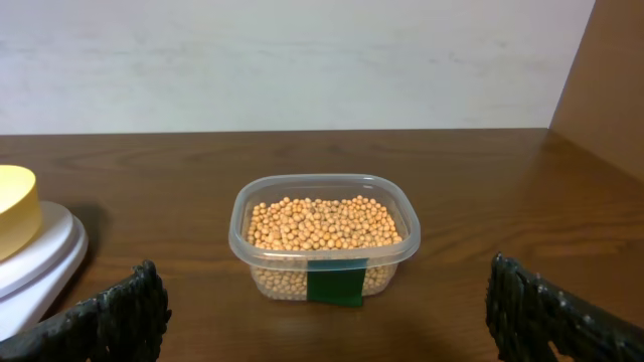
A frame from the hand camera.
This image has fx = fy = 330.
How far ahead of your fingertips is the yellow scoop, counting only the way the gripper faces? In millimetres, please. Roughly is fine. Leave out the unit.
160

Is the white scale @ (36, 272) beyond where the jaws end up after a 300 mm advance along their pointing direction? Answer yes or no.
no

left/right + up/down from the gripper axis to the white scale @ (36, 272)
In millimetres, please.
left by 236 and down by 111

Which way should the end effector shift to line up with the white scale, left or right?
left

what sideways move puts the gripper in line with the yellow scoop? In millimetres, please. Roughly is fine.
left by 250

